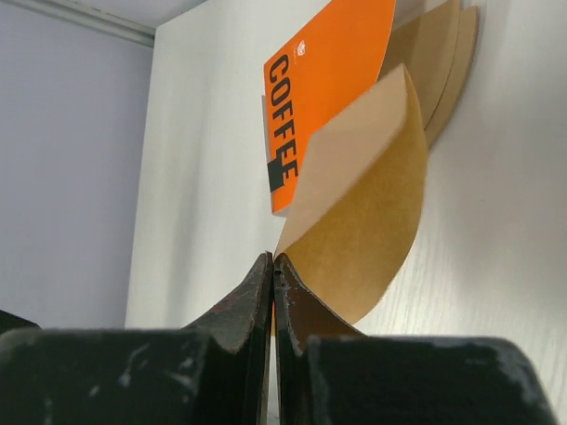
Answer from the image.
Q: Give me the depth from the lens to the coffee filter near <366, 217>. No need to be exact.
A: 15 cm, roughly.
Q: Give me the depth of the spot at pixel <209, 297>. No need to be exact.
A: 46 cm, roughly.
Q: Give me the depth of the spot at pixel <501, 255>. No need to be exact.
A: 20 cm, roughly.
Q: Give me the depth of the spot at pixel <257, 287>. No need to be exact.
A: 10 cm, roughly.
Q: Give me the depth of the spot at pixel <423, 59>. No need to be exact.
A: 23 cm, roughly.
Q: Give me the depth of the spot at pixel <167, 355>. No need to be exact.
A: 3 cm, roughly.
